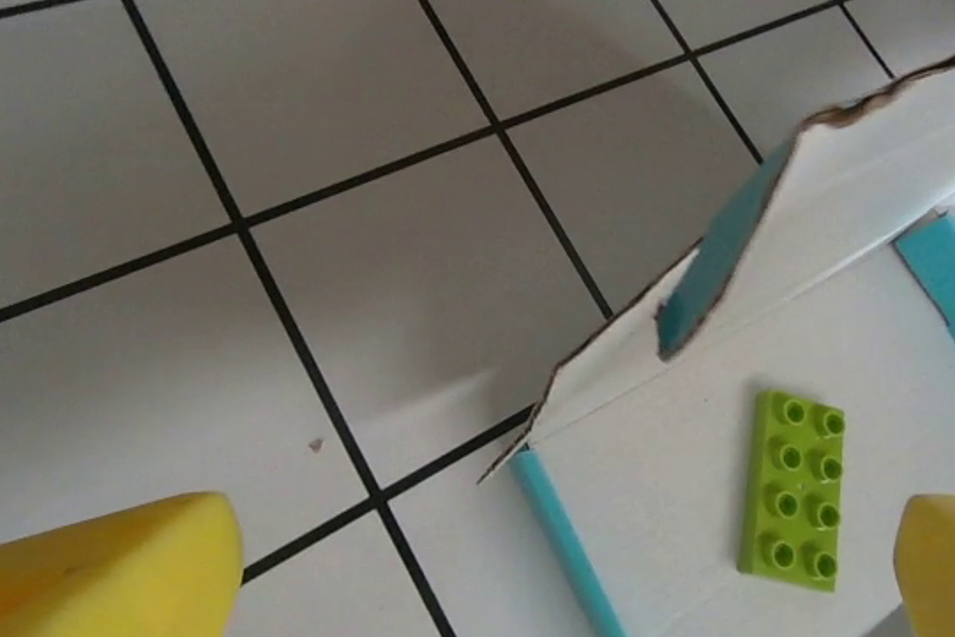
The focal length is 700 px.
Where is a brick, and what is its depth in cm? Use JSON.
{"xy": [798, 484], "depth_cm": 24.5}
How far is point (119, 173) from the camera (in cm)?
22.4
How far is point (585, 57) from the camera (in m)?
0.293
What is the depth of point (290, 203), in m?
0.237
